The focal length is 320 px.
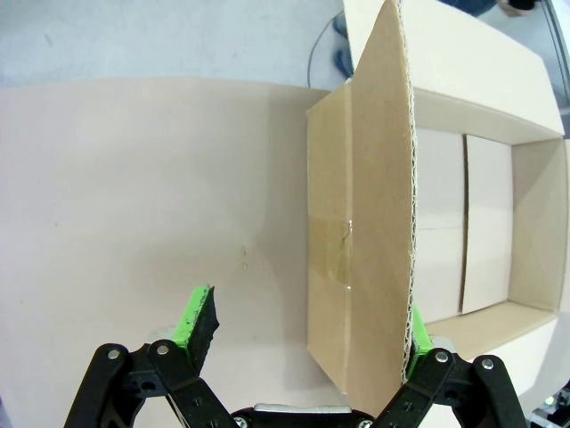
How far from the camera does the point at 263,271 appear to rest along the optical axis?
1.100 feet

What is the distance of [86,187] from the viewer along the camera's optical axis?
276 mm

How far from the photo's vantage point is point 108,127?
0.284m

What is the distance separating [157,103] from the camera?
303 mm

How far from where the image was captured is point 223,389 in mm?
314

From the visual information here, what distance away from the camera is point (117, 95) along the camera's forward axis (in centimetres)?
28.6

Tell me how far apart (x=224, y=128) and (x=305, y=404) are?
0.331 m

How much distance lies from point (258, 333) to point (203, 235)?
0.392 ft

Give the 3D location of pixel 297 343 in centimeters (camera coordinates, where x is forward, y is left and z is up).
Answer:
(34.8, -2.3, -13.9)

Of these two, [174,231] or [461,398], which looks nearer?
[461,398]

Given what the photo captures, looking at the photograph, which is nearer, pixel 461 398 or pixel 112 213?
pixel 461 398

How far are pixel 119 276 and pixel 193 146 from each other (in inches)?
5.87

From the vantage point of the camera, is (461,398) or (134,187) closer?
(461,398)

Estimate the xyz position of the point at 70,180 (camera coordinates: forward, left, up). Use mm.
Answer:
(270, 202, 39)

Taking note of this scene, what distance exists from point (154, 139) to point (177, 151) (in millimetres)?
27

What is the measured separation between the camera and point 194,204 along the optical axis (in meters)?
0.313

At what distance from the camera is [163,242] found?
0.302 m

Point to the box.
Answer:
(356, 224)
